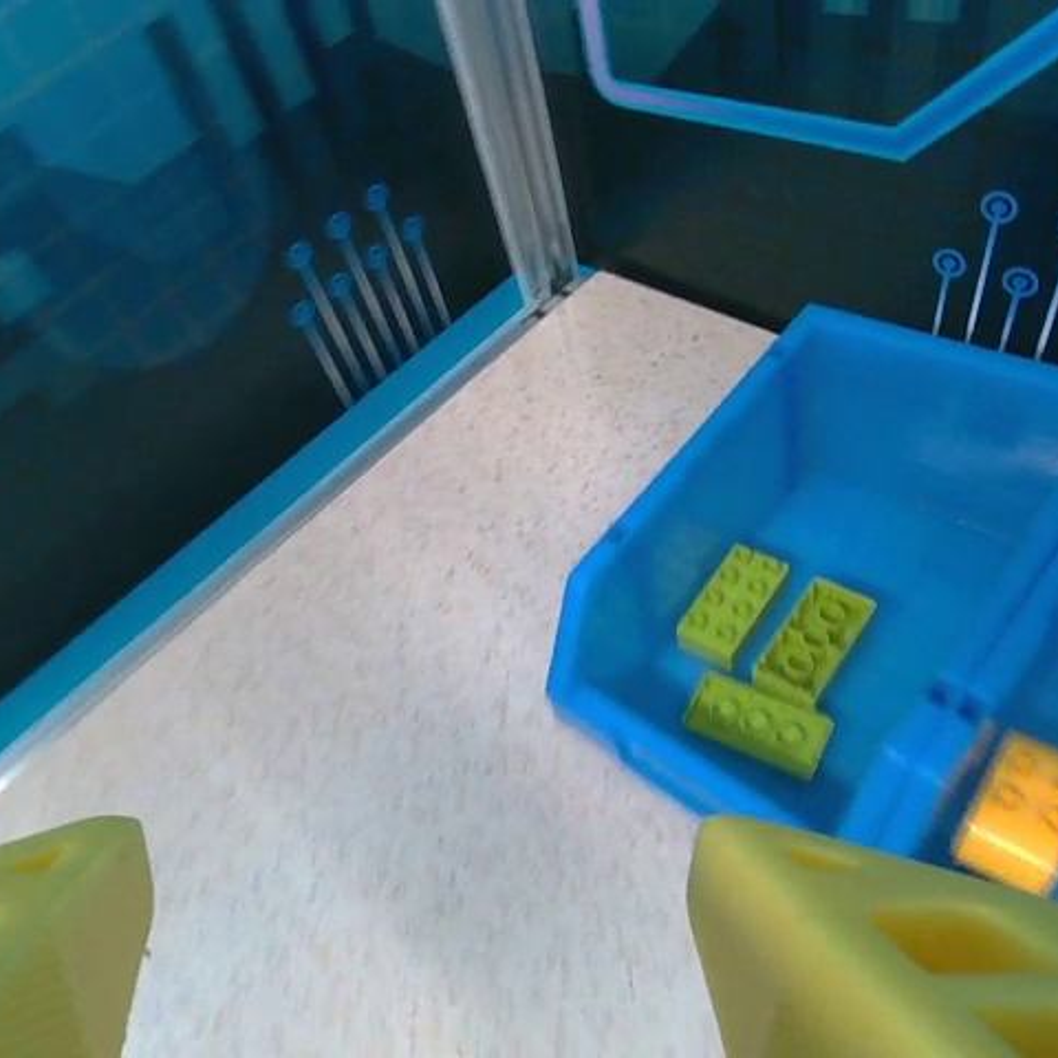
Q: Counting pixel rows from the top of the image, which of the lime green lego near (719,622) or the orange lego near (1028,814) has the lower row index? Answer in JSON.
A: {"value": "the lime green lego"}
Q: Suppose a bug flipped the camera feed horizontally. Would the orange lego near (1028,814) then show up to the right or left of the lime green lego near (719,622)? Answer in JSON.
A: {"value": "left"}
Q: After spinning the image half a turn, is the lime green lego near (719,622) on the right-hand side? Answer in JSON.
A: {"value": "no"}
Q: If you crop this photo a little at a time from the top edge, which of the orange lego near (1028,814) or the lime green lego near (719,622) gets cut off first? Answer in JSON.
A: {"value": "the lime green lego"}
